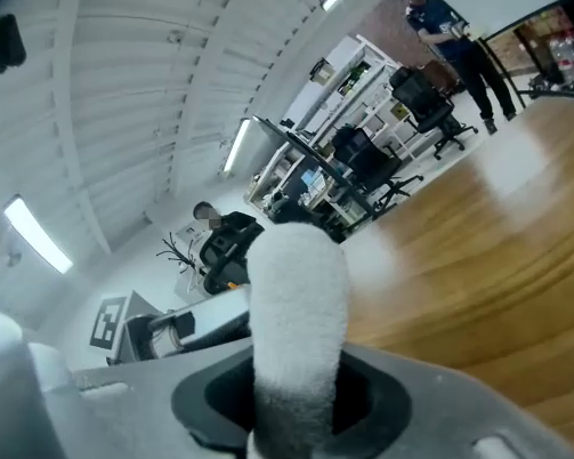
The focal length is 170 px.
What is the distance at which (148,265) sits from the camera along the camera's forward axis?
2.346 metres

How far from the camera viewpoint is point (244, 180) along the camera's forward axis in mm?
4539

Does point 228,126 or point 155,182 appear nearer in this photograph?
point 155,182

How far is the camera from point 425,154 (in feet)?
6.830

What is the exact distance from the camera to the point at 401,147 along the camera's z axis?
9.701ft

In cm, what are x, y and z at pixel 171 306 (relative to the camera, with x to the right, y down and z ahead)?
(-174.5, 110.4, 216.5)

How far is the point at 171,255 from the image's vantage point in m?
2.622

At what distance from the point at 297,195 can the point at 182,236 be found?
223.7 cm

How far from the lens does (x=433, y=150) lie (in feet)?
6.379

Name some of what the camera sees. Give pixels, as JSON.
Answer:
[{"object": "white cloth", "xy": [297, 299]}]

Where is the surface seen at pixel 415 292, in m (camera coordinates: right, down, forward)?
(0.165, 0.077, 0.178)

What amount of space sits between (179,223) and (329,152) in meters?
3.076

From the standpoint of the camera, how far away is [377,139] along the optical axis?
219.6 cm

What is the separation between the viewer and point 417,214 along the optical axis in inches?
11.40

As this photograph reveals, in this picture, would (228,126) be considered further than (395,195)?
Yes

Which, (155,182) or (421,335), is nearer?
(421,335)

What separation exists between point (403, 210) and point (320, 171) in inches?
96.86

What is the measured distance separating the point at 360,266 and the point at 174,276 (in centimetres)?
294.2
